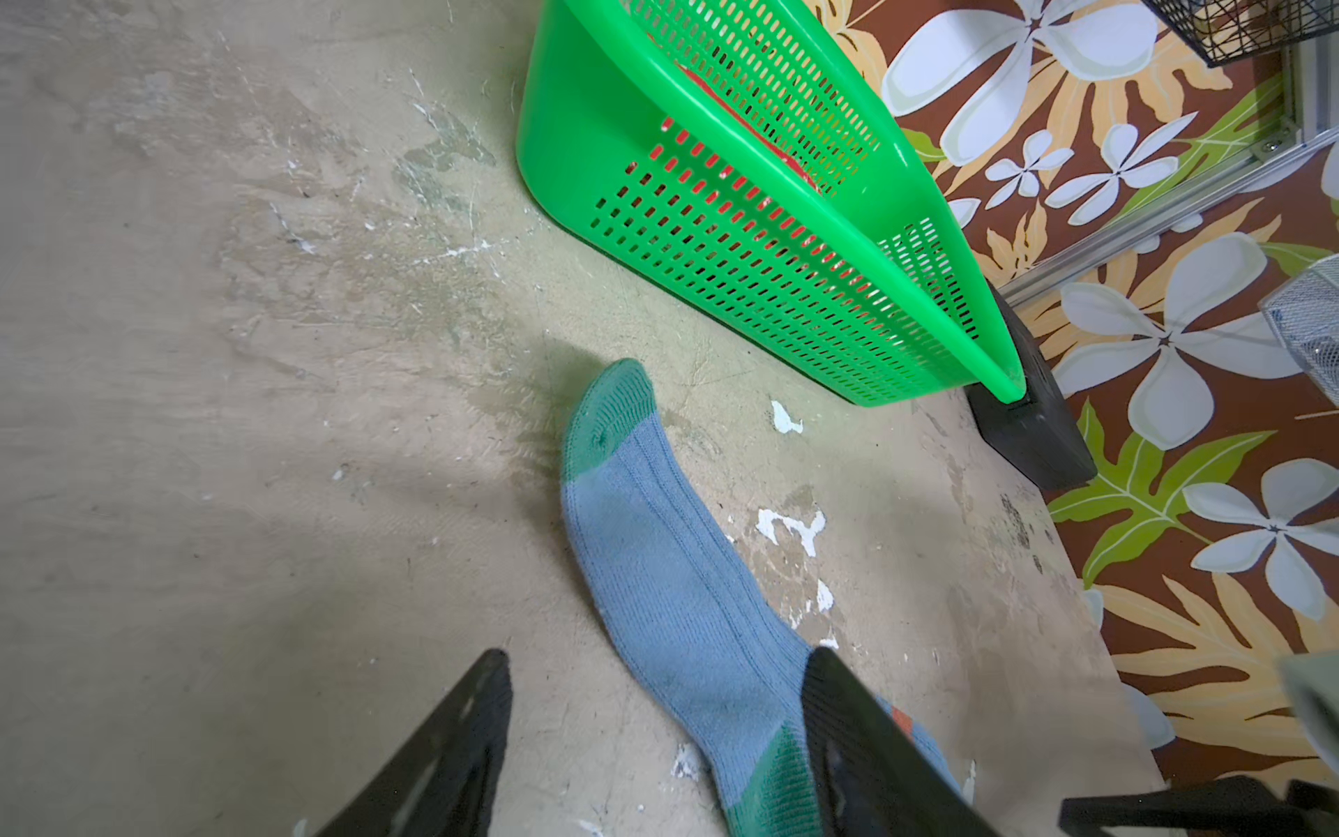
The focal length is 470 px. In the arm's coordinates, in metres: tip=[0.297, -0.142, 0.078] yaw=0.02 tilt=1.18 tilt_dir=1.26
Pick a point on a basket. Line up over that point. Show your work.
Basket: pixel (671, 109)
Going straight down, the gripper lands at: (525, 702)
Error right in the image ≈ -0.020 m (as if seen from straight overhead; perspective puts the point's pixel right of the landing spot)
Error up in the image ≈ 0.144 m
Image right, in the arm's axes = (cos(yaw), sin(yaw)) = (cos(0.02), sin(0.02)) = (1.000, 0.020)
Image up, in the arm's axes = (-sin(yaw), cos(yaw)) = (-0.020, 1.000)
Move = error right × image right + error up × image up = -0.020 × (1.000, 0.020) + 0.144 × (-0.020, 1.000) = (-0.023, 0.144) m
Goal = tip + move = (0.297, -0.142) + (-0.023, 0.144) = (0.274, 0.002) m
Distance to move = √((-0.023)² + 0.144²) = 0.146 m
Lined up before the move (within 0.02 m)? 0.146 ≥ 0.02, so no
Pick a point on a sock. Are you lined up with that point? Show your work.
Sock: pixel (708, 649)
Going straight down, the gripper lands at: (525, 702)
Error right in the image ≈ 0.067 m
Error up in the image ≈ 0.019 m
Image right, in the arm's axes = (cos(yaw), sin(yaw)) = (cos(0.02), sin(0.02)) = (1.000, 0.020)
Image up, in the arm's axes = (-sin(yaw), cos(yaw)) = (-0.020, 1.000)
Move = error right × image right + error up × image up = 0.067 × (1.000, 0.020) + 0.019 × (-0.020, 1.000) = (0.067, 0.020) m
Goal = tip + move = (0.297, -0.142) + (0.067, 0.020) = (0.364, -0.122) m
Distance to move = √(0.067² + 0.020²) = 0.070 m
Lined up (within 0.02 m)? 0.070 ≥ 0.02, so no
